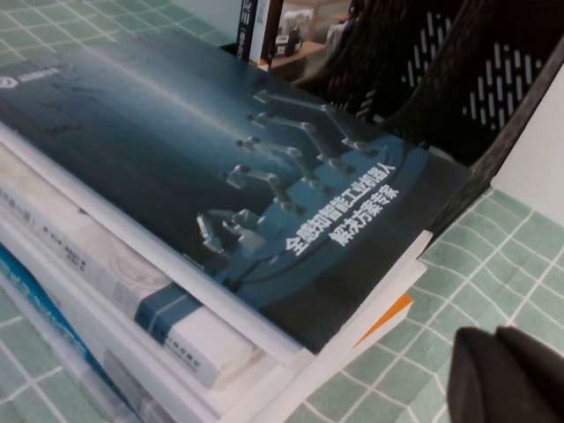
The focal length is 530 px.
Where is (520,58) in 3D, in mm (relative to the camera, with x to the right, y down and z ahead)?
(233, -151, 510)

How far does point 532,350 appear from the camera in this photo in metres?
0.100

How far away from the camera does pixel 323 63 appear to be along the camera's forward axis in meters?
0.498

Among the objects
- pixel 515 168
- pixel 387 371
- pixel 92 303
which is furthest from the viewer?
pixel 515 168

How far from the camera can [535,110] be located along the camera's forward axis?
503 mm

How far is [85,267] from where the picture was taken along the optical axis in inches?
10.24

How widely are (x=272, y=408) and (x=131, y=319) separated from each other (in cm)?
8.2

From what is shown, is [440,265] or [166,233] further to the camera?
[440,265]

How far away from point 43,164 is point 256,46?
0.769 feet

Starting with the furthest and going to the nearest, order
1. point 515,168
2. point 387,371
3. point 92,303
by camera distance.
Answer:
point 515,168 > point 387,371 > point 92,303

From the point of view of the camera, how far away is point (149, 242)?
26.3 centimetres

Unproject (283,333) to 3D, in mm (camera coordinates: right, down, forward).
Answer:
(4, 53, 244)

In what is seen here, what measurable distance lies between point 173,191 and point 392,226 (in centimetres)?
12.5

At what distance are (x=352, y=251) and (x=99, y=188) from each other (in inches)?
5.39

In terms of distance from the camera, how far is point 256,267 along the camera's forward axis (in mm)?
261

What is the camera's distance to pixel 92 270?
258 millimetres

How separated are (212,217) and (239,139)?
7.4cm

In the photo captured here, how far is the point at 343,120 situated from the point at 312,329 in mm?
183

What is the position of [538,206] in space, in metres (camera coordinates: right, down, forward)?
(0.277, -0.012, 0.563)

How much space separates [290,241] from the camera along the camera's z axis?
279 millimetres

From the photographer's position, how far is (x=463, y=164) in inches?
23.16

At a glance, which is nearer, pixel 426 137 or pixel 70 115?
pixel 70 115

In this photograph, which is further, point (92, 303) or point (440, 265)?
point (440, 265)
